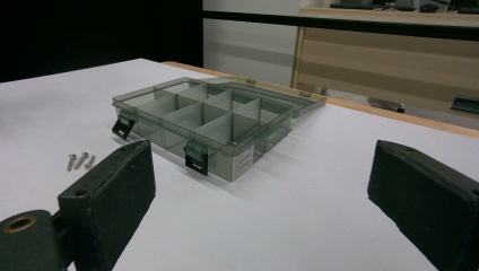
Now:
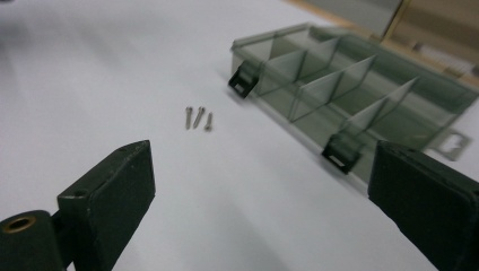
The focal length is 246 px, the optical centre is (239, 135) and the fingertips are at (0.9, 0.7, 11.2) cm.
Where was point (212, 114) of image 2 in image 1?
[95, 156]
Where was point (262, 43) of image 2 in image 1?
[143, 96]
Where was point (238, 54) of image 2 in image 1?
[118, 106]
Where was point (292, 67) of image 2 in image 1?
[167, 109]
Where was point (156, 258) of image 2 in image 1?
out of view
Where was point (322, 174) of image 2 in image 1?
[188, 180]
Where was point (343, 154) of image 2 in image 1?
[197, 158]
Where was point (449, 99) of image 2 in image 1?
[282, 107]
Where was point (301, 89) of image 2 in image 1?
[161, 119]
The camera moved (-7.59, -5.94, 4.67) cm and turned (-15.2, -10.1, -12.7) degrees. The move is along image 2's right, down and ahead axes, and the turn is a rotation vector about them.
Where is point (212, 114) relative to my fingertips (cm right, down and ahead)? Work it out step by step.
Match in image 1: (95, 156)
Lens distortion: small
Without the rotation = (95, 156) rotated by (15.2, 10.1, 12.7) degrees = (151, 65)
Disparity in x = 151 - 212 = -61 px
Pixels from centre = 151 - 239 = -88 px
Depth = (focal length × move right - pixels from centre × move ahead) / disparity = (246 × (-7.59) - (-88) × 4.67) / (-61) = (-1867.14 - (-410.96)) / (-61) = -1456.18 / (-61) = 23.9 cm
Right of the camera = (x - centre x) × depth / focal length = (212 - 239) × 23.9 / 246 = -2.6 cm
Down from the camera = (y - centre y) × depth / focal length = (114 - 135) × 23.9 / 246 = -2.0 cm
Offset = (right, down, depth) - fingertips = (-2.6, -2.0, 23.9) - (0.9, 0.7, 11.2) = (-3.5, -2.7, 12.7) cm
If I closed now, would that point be between the fingertips? no
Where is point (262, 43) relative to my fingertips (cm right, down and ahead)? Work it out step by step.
Match in image 1: (143, 96)
Lens distortion: small
Without the rotation = (143, 96) rotated by (15.2, 10.1, 12.7) degrees = (202, 12)
Disparity in x = 202 - 262 = -60 px
Pixels from centre = 202 - 239 = -37 px
Depth = (focal length × move right - pixels from centre × move ahead) / disparity = (246 × (-7.59) - (-37) × 4.67) / (-60) = (-1867.14 - (-172.79)) / (-60) = -1694.35 / (-60) = 28.2 cm
Right of the camera = (x - centre x) × depth / focal length = (262 - 239) × 28.2 / 246 = 2.6 cm
Down from the camera = (y - centre y) × depth / focal length = (43 - 135) × 28.2 / 246 = -10.5 cm
Offset = (right, down, depth) - fingertips = (2.6, -10.5, 28.2) - (0.9, 0.7, 11.2) = (1.7, -11.2, 17.0) cm
If I closed now, would that point be between the fingertips? no
